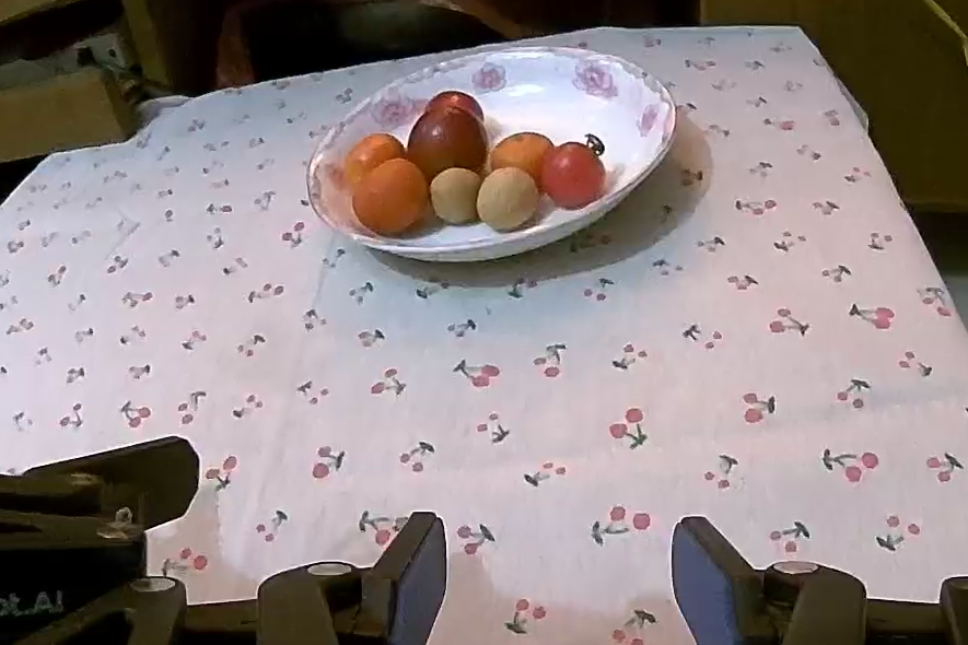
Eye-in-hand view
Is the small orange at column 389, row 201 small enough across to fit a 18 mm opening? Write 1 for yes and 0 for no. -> 0
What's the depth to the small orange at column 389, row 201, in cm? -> Looks like 35.6 cm.
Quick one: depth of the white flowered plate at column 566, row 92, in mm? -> The depth is 435 mm.
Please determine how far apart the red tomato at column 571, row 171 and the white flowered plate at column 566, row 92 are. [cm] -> I get 9.7 cm.
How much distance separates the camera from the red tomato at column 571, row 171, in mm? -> I'd say 359 mm.
